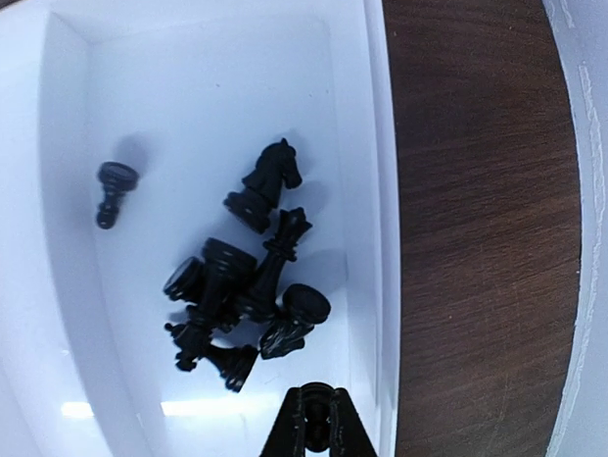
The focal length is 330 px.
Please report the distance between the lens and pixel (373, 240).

The estimated depth of pixel (373, 240) from the camera is 9.0 cm.

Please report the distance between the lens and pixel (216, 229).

The estimated depth of pixel (216, 229) from the camera is 11.8 cm.

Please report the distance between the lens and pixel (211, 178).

The estimated depth of pixel (211, 178) from the camera is 11.6 cm.

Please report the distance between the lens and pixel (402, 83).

The estimated depth of pixel (402, 83) from the camera is 12.3 cm.

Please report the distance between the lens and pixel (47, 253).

The estimated depth of pixel (47, 253) from the camera is 11.1 cm.

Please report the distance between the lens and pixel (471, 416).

The estimated depth of pixel (471, 416) from the camera is 14.8 cm.

